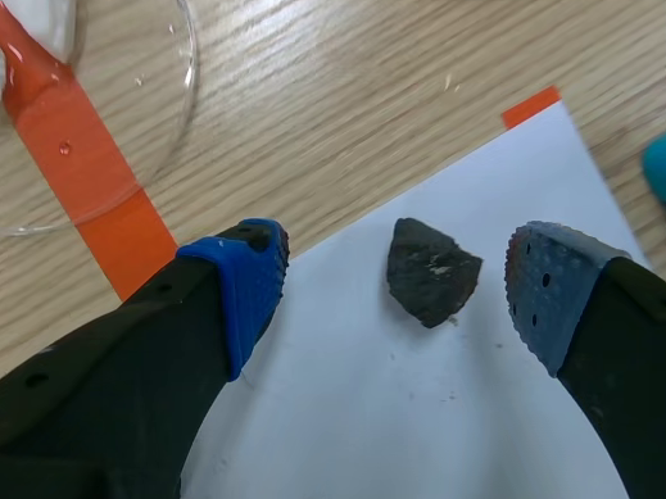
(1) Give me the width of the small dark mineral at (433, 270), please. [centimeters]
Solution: About 2.5 centimeters, judging by the image.
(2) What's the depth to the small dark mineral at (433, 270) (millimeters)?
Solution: The depth is 128 millimeters.
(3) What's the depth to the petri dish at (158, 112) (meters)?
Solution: About 0.135 meters.
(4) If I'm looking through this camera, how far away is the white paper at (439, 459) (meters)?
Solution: Roughly 0.144 meters.
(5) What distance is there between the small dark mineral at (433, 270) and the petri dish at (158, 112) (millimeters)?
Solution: Best guess: 84 millimeters.
